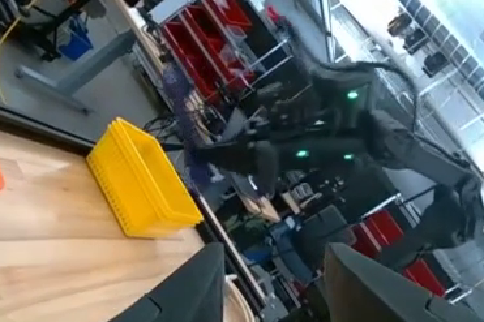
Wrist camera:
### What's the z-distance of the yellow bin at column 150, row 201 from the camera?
~51.6 centimeters

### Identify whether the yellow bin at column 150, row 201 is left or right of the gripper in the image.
left

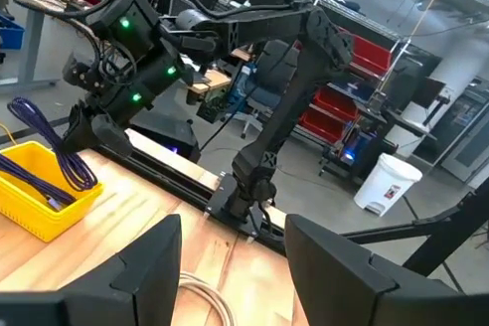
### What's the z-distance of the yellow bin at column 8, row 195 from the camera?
~44.6 centimeters

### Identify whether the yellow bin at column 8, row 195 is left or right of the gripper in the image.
left

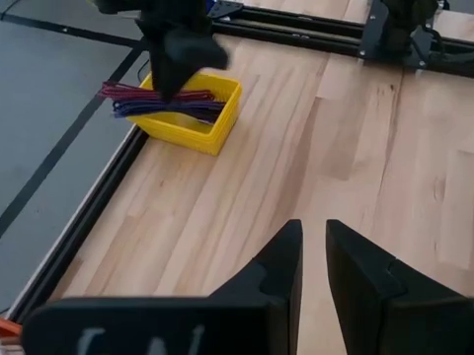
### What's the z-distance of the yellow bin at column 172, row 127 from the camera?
~46.3 centimeters

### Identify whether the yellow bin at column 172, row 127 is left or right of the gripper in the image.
left

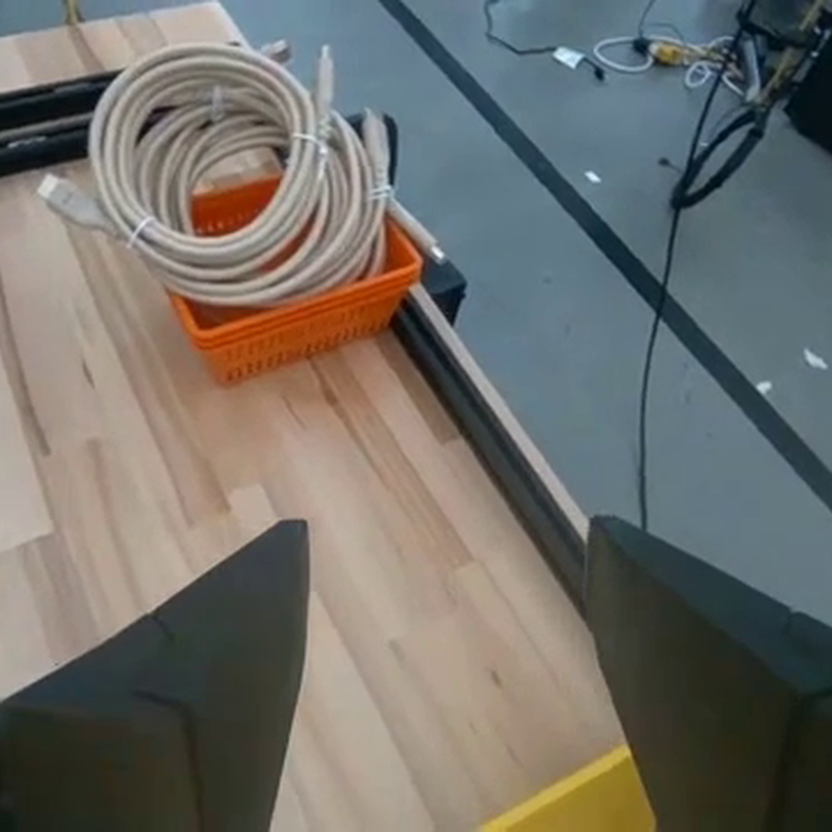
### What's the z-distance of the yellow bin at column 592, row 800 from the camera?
~33.1 centimeters

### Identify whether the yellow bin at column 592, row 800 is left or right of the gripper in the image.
right

